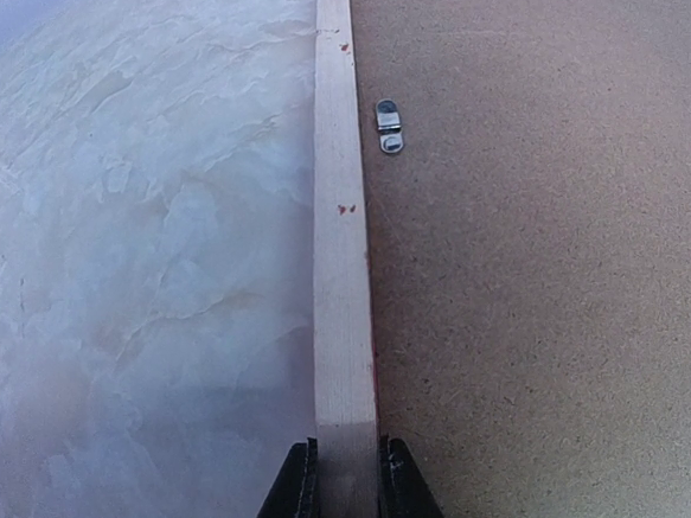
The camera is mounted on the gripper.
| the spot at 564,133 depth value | 136 millimeters |
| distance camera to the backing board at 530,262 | 122 millimeters |
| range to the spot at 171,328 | 138 millimeters |
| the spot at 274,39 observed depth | 192 millimeters |
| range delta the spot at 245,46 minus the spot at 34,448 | 67 millimeters |
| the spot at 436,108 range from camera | 150 millimeters |
